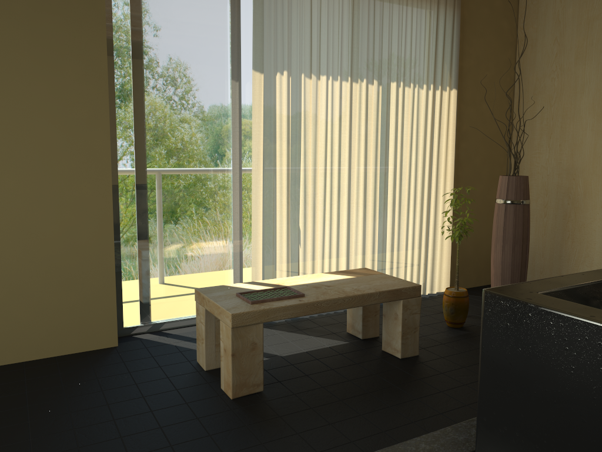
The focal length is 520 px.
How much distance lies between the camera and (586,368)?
1.14 meters

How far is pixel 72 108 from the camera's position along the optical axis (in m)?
2.78

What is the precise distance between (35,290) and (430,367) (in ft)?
6.99

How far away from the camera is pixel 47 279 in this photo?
2803 mm

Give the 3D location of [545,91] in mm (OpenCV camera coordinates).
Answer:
(1957, -1013, 4177)

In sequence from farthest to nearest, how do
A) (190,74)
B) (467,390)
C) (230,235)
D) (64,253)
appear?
1. (230,235)
2. (190,74)
3. (64,253)
4. (467,390)

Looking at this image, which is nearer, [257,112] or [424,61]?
[257,112]

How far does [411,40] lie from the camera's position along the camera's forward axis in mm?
3781

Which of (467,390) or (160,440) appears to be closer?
(160,440)

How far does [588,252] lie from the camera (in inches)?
155

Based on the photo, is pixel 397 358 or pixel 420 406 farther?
pixel 397 358

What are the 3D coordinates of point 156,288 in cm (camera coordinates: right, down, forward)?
(-91, 44, 327)

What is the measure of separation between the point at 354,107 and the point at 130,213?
1.64m

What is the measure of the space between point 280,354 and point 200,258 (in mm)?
880

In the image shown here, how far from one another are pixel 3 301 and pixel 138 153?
108 centimetres

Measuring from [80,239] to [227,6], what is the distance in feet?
5.57

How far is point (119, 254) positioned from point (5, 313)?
67 cm

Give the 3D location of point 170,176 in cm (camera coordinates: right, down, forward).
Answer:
(-81, -26, 324)

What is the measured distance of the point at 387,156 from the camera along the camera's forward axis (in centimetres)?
378

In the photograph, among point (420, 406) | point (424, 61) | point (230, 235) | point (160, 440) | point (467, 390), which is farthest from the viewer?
point (424, 61)

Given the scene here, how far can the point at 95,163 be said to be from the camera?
2861 millimetres

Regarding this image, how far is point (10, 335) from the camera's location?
9.00 feet

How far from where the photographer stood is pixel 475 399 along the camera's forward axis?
2.37 meters
